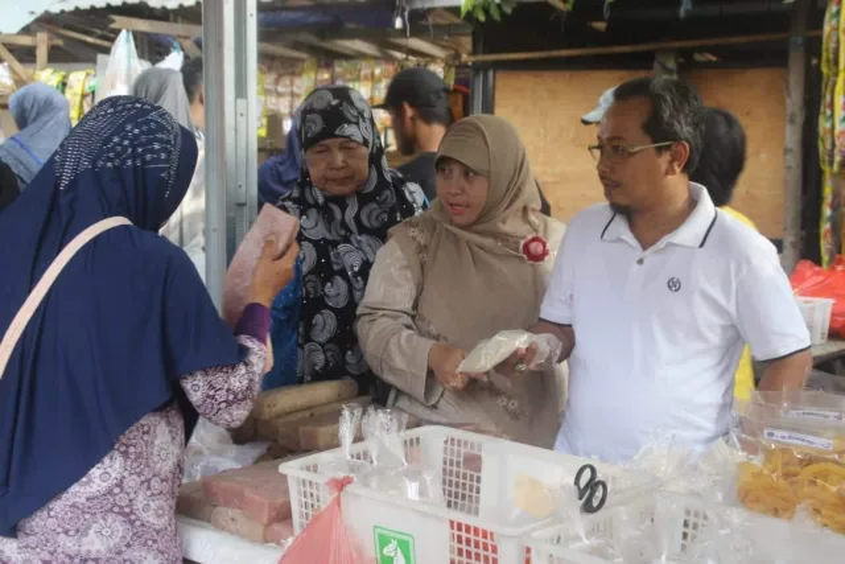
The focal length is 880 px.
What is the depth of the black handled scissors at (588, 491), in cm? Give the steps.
Edges: (583, 464), (598, 511)
Physical size parallel to the image plane ≈ 6.8 cm
Apparent size = √((598 − 583)² + (511 − 464)²) = 49 px
Depth = focal length × physical size ÷ apparent size = 880 × 6.8 ÷ 49 = 122.1 cm
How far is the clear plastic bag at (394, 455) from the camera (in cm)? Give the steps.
Edges: (400, 413), (400, 496)
Physical size parallel to the image plane ≈ 14.4 cm
Apparent size = 496 − 413 = 83 px
Depth = focal length × physical size ÷ apparent size = 880 × 14.4 ÷ 83 = 152.7 cm
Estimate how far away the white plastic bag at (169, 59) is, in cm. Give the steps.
Edges: (178, 42), (156, 67)
Physical size parallel to the image plane ≈ 17.0 cm
Apparent size = √((178 − 156)² + (67 − 42)²) = 33 px
Depth = focal length × physical size ÷ apparent size = 880 × 17.0 ÷ 33 = 453.3 cm
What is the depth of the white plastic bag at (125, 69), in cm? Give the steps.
Edges: (134, 41), (96, 100)
Physical size parallel to the image plane ≈ 35.0 cm
Apparent size = √((134 − 96)² + (100 − 41)²) = 70 px
Depth = focal length × physical size ÷ apparent size = 880 × 35.0 ÷ 70 = 440.0 cm
